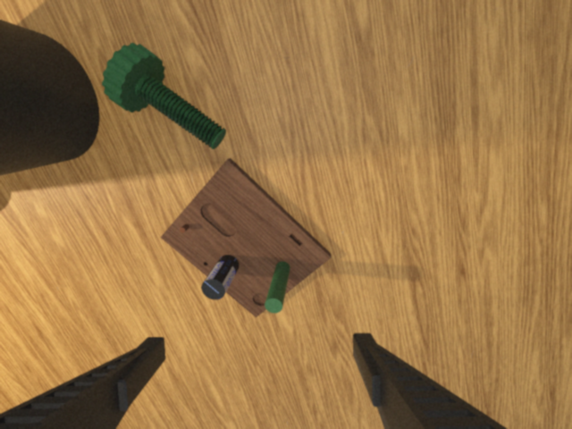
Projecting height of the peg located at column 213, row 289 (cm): 4.3cm
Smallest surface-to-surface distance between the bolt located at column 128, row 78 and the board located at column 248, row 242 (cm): 1.6cm
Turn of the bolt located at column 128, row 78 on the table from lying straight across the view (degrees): 35°
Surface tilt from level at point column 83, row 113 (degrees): 88°
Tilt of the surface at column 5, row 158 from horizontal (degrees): 88°
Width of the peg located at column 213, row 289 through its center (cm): 2.2cm
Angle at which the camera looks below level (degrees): 69°
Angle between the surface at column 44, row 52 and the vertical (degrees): 2°
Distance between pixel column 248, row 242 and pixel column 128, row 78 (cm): 16.1cm
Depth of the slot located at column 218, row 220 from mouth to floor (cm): 0.4cm
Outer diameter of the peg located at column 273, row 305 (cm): 1.5cm
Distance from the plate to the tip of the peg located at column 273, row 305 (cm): 5.7cm
